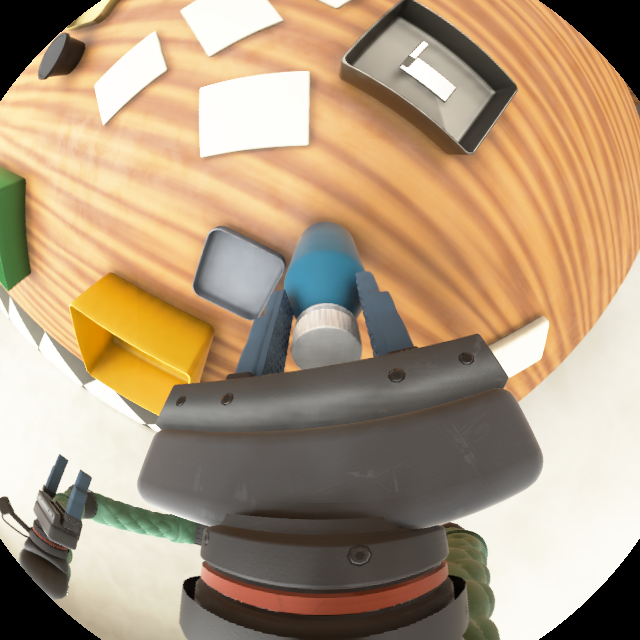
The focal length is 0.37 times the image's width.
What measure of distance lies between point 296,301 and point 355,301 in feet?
0.123

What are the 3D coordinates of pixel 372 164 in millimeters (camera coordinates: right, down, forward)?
(55, -162, 202)

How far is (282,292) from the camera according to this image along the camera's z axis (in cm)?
14.5

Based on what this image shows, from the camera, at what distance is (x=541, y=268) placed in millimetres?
254

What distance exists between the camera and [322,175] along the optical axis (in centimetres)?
21.1

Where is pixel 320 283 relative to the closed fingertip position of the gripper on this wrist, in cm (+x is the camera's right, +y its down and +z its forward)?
(-0.2, -0.5, -1.0)

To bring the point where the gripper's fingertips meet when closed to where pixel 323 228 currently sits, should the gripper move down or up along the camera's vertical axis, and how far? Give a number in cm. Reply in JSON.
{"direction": "up", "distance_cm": 7.0}

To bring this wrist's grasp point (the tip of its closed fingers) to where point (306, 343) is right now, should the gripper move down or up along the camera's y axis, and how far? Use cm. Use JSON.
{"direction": "down", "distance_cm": 2.9}

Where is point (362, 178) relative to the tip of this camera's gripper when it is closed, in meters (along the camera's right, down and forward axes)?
(0.043, -0.132, 0.060)

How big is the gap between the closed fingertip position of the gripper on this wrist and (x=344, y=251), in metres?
0.038

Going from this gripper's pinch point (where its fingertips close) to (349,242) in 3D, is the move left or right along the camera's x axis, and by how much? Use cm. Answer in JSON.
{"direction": "right", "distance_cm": 2.4}

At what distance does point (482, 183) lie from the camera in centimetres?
19.9

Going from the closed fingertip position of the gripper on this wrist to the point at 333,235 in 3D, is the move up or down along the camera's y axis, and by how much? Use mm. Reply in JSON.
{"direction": "up", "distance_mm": 55}

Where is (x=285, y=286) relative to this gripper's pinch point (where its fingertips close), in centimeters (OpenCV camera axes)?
(-2.7, -0.7, 1.6)

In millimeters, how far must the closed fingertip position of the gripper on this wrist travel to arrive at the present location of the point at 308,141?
165

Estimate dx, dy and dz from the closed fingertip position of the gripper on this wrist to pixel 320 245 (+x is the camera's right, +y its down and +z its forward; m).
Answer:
(-0.002, -0.038, 0.016)

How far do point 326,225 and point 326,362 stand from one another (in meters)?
0.151

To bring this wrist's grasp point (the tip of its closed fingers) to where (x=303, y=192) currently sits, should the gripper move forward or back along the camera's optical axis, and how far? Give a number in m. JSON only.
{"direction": "forward", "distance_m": 0.071}

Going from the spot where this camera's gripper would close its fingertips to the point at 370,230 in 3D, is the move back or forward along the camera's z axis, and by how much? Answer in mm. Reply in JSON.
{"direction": "forward", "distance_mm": 95}

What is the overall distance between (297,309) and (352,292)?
0.036 metres
